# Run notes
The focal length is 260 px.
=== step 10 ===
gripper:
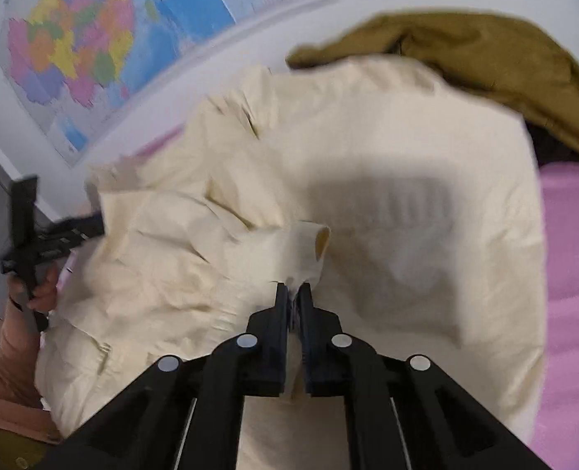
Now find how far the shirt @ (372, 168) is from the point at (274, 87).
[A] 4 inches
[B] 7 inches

B

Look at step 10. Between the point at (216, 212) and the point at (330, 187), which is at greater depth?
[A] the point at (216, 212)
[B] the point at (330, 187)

A

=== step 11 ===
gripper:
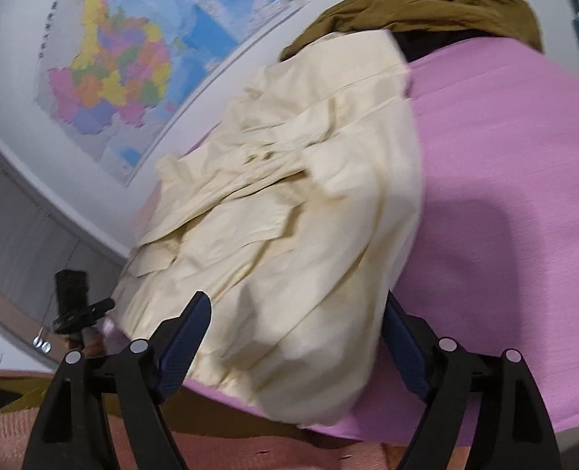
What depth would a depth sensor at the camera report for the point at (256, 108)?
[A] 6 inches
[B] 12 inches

B

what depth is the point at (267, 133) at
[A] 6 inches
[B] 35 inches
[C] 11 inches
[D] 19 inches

C

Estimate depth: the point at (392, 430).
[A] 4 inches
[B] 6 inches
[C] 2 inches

A

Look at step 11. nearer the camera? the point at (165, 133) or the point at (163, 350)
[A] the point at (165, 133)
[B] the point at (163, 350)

B

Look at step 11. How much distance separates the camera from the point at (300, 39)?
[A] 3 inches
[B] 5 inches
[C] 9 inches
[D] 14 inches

D

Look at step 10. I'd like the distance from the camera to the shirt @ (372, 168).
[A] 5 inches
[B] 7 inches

A

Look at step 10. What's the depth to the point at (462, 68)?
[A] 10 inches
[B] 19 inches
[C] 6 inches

C

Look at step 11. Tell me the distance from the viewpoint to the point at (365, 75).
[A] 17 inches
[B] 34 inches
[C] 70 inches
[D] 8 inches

D

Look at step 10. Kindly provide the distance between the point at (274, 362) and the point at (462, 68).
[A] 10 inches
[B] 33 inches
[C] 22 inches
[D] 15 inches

A

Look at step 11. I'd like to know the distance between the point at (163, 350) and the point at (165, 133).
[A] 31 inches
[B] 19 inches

A

